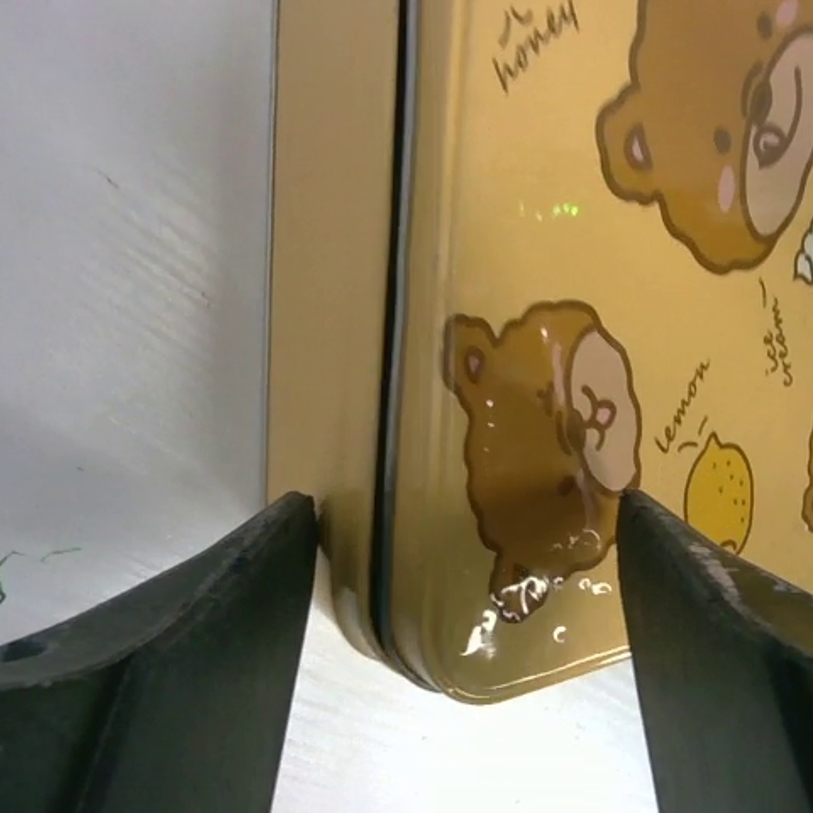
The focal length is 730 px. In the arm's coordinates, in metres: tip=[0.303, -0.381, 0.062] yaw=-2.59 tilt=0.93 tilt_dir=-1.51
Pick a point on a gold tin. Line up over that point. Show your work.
Gold tin: at (680, 156)
Going straight down, the gripper lands at: (464, 500)
Offset right in the image ≈ 0.044 m
Offset up in the image ≈ 0.069 m
Image right, in the arm's axes = (cos(yaw), sin(yaw)) = (cos(-2.59), sin(-2.59)) = (-0.852, -0.524)
Image up, in the arm's axes = (-sin(yaw), cos(yaw)) = (0.524, -0.852)
Move = offset right × image right + offset up × image up = 0.044 × (-0.852, -0.524) + 0.069 × (0.524, -0.852) = (-0.001, -0.082) m
Goal = tip + move = (0.303, -0.381) + (-0.001, -0.082) = (0.302, -0.463) m
Distance to move = √((-0.001)² + (-0.082)²) = 0.082 m
Lined up to begin with (within 0.02 m)? 0.082 ≥ 0.02, so no
